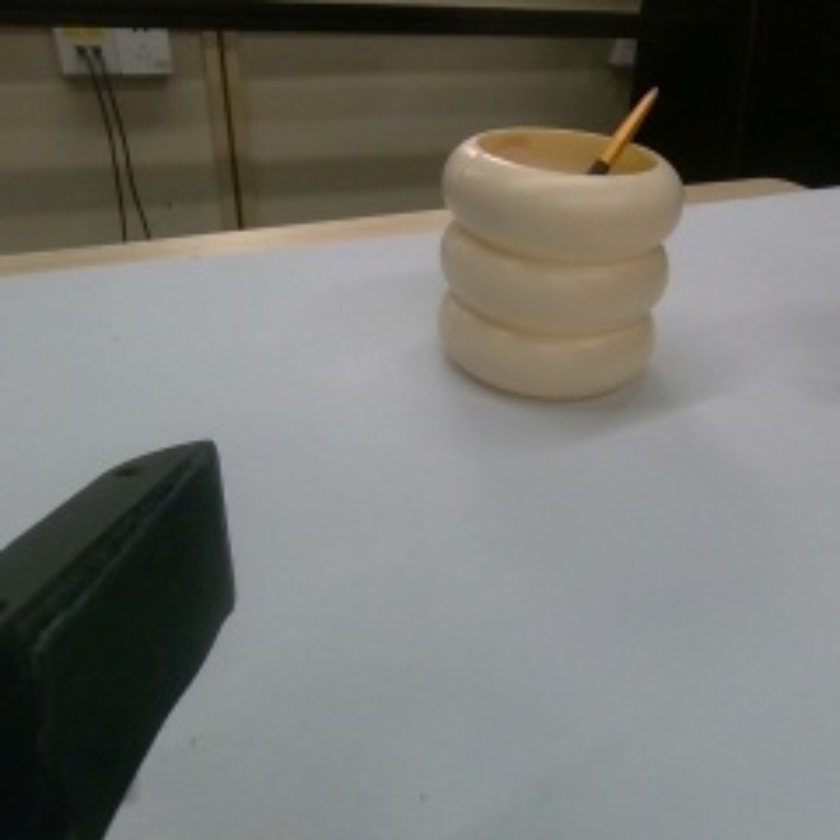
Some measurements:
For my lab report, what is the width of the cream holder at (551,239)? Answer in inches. 3.7
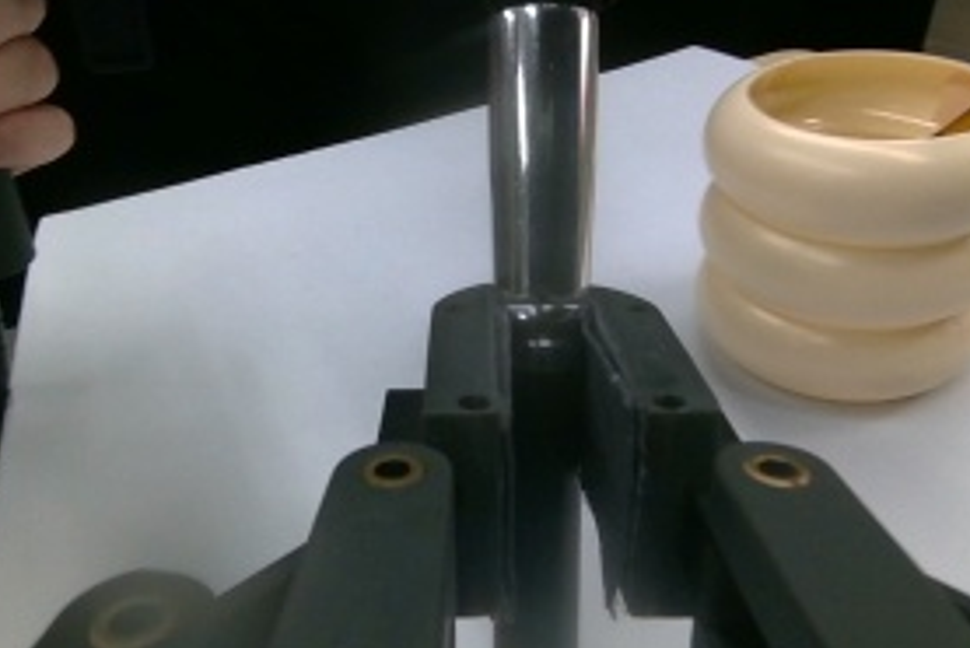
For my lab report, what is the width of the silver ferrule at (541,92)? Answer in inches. 0.4
